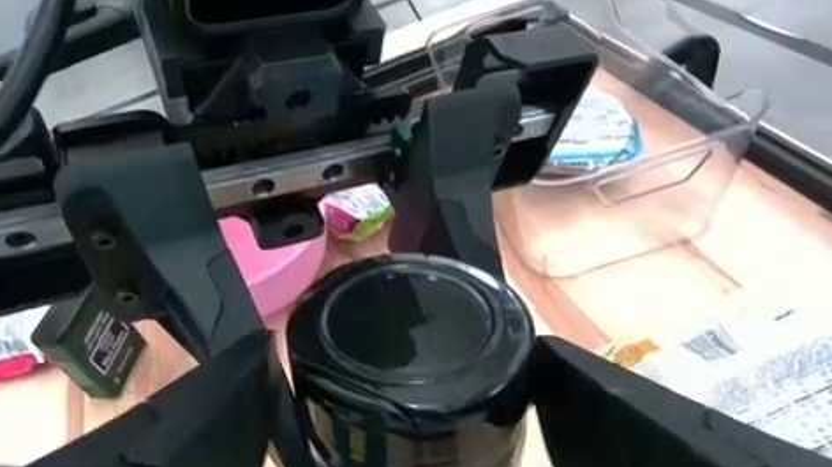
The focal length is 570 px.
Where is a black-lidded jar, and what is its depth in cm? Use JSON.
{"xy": [409, 330], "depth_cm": 10.0}
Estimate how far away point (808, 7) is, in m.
2.06
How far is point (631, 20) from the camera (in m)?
2.24
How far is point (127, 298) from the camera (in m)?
0.15
